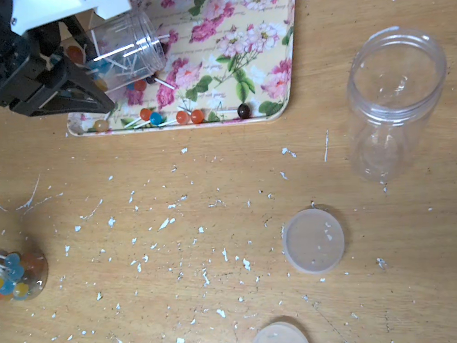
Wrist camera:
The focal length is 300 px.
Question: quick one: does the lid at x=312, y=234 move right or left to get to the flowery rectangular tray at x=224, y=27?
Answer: Left.

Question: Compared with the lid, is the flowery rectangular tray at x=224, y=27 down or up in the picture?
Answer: Up.

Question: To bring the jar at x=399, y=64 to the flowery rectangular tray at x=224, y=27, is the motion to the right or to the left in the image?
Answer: Left.

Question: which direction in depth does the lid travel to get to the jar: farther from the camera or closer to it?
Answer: Closer.

